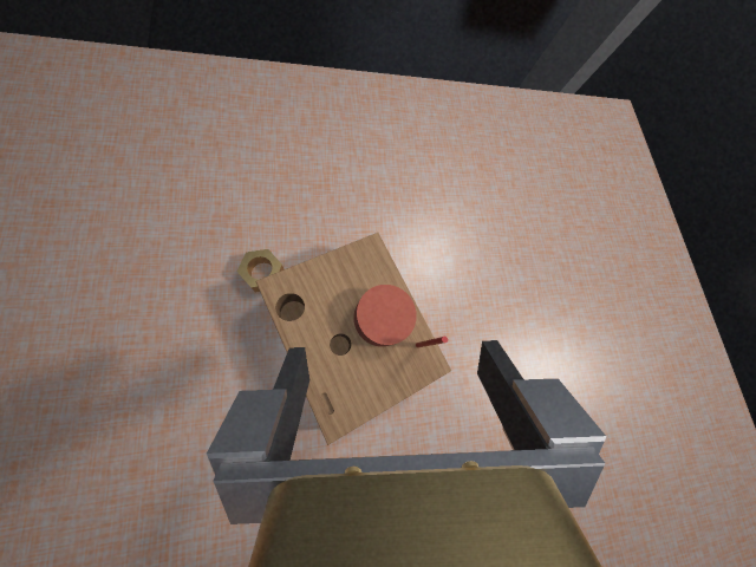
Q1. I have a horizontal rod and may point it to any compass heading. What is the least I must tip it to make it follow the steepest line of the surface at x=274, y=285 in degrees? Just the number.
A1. 0

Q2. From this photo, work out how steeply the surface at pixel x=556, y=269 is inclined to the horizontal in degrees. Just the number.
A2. 0

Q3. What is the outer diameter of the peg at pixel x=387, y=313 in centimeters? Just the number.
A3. 5.1

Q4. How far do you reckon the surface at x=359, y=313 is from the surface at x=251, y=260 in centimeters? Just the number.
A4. 14.1

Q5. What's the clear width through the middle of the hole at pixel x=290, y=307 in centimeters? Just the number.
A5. 2.5

